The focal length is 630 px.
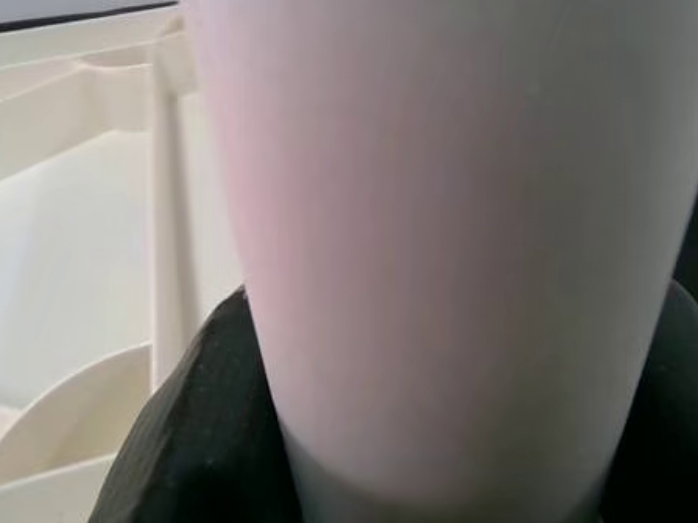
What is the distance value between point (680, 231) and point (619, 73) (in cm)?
1.6

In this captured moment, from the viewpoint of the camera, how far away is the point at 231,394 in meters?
0.061

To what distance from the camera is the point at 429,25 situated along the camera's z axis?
0.141 ft

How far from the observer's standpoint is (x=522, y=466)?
56 mm

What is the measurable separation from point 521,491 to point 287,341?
0.99 inches

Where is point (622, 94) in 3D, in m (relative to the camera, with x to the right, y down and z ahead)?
(0.021, -0.013, 0.046)

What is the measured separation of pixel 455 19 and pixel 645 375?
0.038 meters

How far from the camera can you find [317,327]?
0.053 m

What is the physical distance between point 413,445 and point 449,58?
0.032m

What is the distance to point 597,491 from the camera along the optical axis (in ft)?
0.204

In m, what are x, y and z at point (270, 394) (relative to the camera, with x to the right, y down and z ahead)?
(-0.008, 0.013, 0.063)

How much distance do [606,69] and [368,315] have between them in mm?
26

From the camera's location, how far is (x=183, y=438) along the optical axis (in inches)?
2.30

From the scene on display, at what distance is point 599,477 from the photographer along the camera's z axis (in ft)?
0.200

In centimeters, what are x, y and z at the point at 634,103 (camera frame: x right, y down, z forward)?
(2.2, -1.2, 4.7)

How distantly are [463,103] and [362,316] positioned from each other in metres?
0.019

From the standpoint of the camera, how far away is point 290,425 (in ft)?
0.202

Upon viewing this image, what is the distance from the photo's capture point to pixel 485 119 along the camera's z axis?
0.046m
